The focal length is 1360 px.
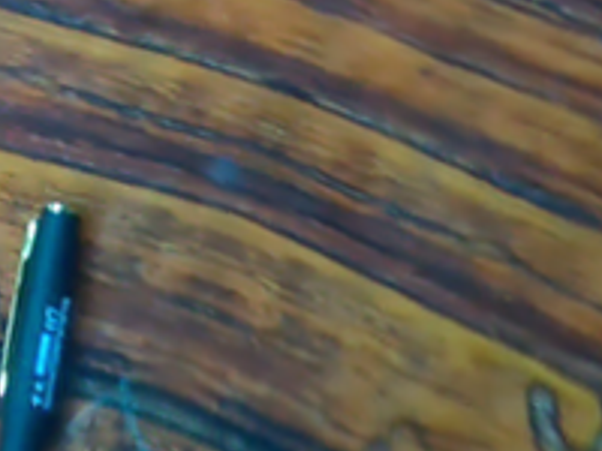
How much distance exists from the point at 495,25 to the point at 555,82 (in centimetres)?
2.2

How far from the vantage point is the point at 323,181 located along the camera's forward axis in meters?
0.367

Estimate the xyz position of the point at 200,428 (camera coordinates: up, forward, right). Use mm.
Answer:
(-55, 369, -27)

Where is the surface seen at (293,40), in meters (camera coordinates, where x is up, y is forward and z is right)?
(0.049, 0.364, -0.002)

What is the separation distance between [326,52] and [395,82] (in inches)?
0.78

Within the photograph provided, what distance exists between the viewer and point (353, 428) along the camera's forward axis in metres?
0.372

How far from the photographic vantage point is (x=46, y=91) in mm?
359

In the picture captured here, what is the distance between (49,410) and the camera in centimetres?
35.7

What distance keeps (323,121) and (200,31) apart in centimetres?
4.1

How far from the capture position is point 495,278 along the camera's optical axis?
0.372 metres

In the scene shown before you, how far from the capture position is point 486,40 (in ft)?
1.206

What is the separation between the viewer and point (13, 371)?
0.354m

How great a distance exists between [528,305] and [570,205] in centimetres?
2.8

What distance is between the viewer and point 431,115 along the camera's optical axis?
1.207ft

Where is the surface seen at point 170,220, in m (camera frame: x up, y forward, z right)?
(0.001, 0.364, -0.035)

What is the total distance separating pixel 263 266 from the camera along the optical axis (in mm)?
367

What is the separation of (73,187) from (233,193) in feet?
0.141

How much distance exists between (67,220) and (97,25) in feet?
0.175
